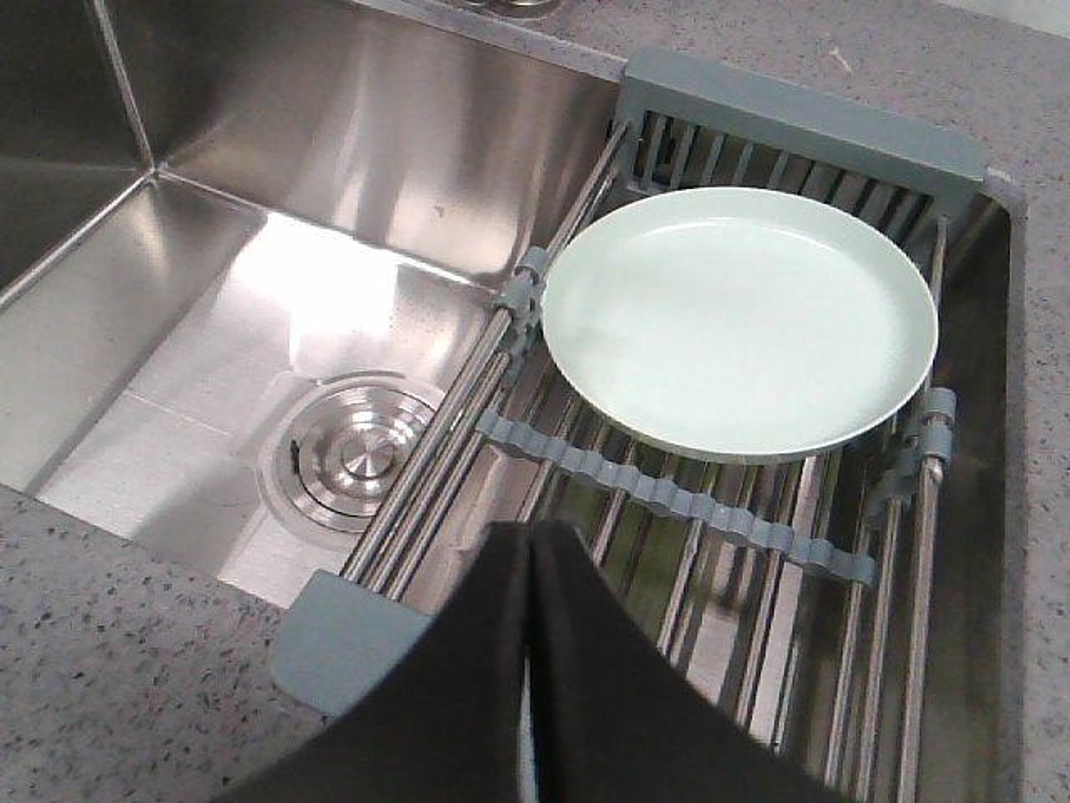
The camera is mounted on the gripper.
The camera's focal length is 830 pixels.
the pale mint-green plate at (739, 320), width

approx. 17.6 cm

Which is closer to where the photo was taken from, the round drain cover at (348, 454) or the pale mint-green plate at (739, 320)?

the pale mint-green plate

